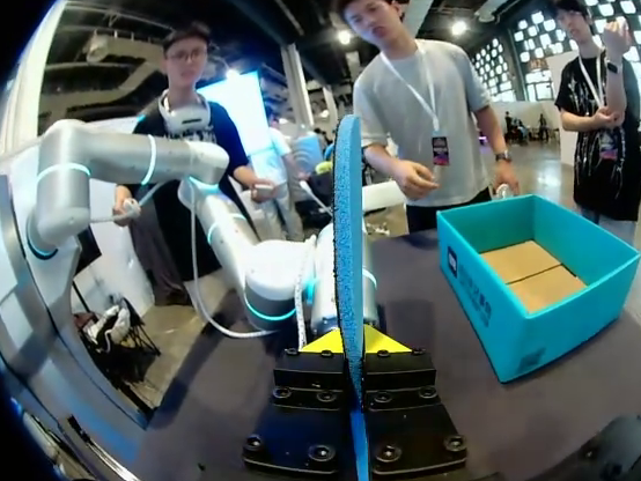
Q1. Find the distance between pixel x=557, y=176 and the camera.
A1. Maybe 2.737 m.

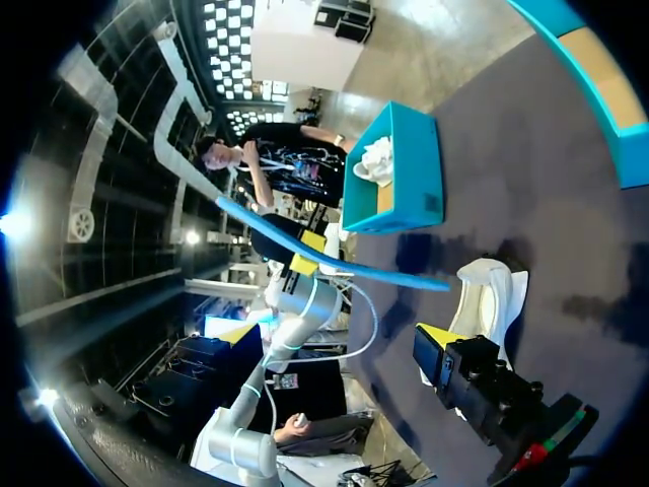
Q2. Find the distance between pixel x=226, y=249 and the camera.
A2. Maybe 6.845 m.

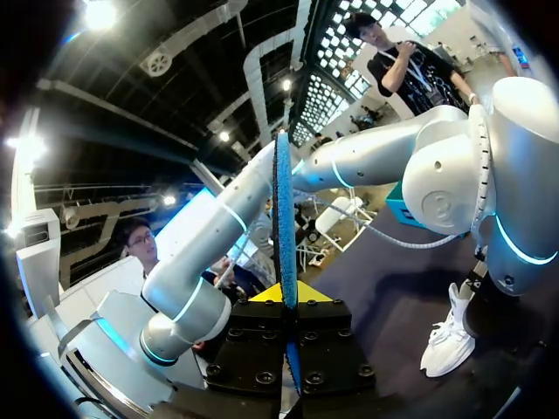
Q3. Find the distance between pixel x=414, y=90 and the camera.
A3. Maybe 0.605 m.

